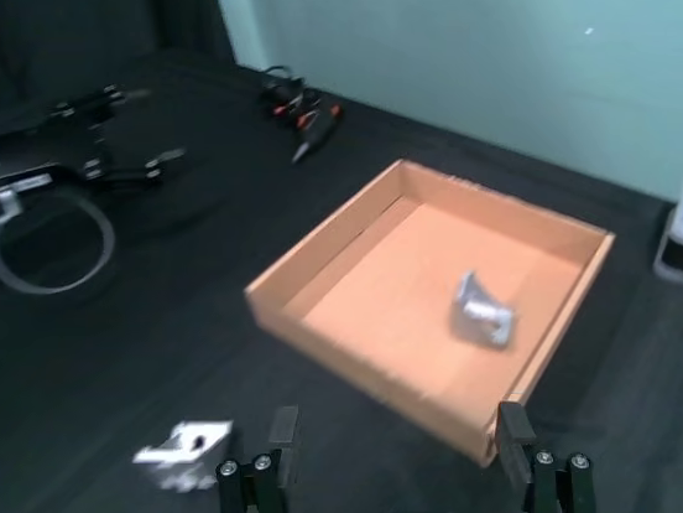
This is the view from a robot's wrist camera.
Compute the norm of the vector from point 34,449 to the tan cardboard box @ 337,262. Answer in cm. -> ~25.5 cm
Guess how far the tan cardboard box @ 337,262 is from the lens. Answer in cm. -> ~42.8 cm
Compute the depth of point 34,449 in camera coordinates. Answer in cm. -> ~33.0 cm
depth from camera for point 166,310
Answer in cm. -> ~40.8 cm
From the camera's point of view, is point 438,97 or point 177,222 farther away? -> point 438,97
